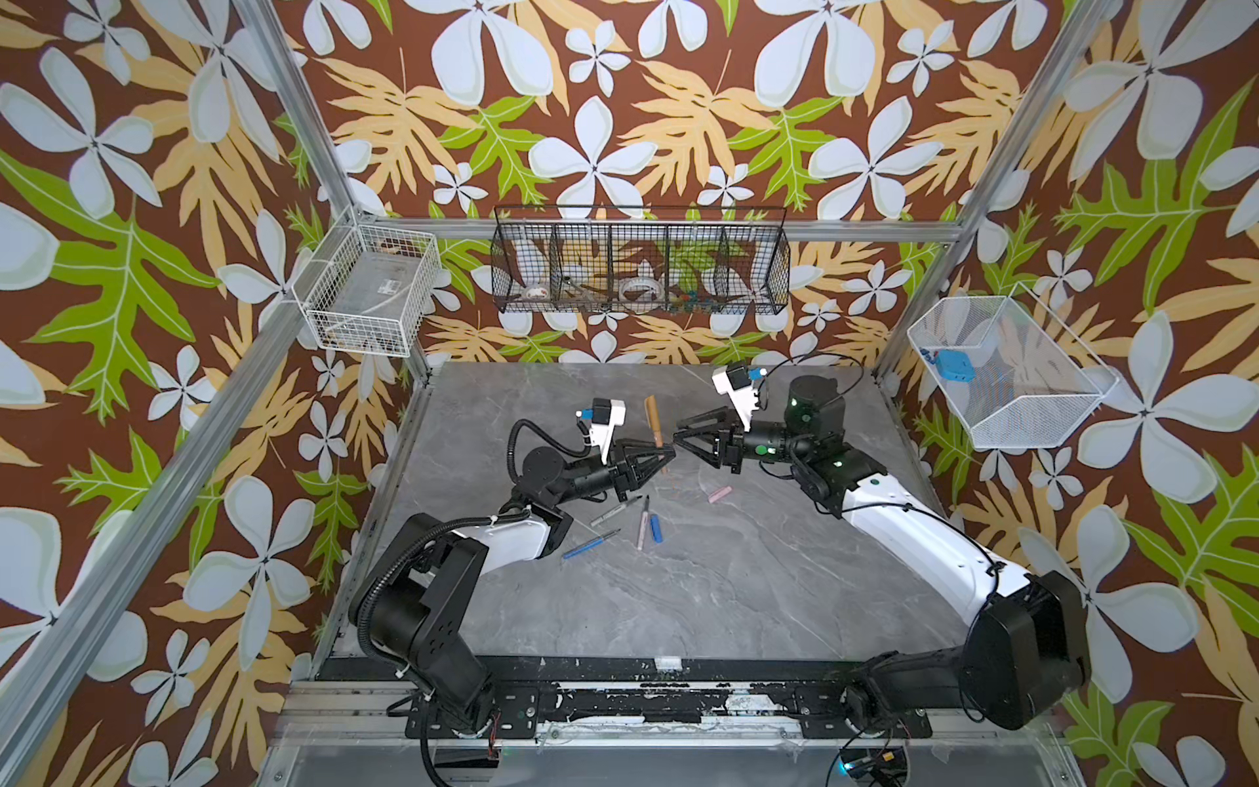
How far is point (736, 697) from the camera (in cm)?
77.2
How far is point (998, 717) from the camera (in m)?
0.44
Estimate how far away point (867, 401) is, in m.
1.18
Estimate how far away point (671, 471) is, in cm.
104.7
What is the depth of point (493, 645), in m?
0.82
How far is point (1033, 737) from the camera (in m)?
0.73
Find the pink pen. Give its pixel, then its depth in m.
(642, 538), 0.940 m
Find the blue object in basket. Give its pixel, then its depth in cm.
(955, 366), 87.1 cm
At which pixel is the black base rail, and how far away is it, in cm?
(604, 698), 77.3 cm
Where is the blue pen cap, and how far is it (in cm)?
(655, 521), 96.3 cm
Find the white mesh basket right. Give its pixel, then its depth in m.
(1016, 399), 0.675 m
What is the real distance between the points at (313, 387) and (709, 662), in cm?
84.0
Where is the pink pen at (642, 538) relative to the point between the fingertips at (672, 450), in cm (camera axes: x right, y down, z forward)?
-3.9, 18.4, 20.2
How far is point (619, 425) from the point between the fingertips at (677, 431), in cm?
8.9
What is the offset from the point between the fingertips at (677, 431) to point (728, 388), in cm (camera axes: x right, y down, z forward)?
6.3, -5.9, -6.8
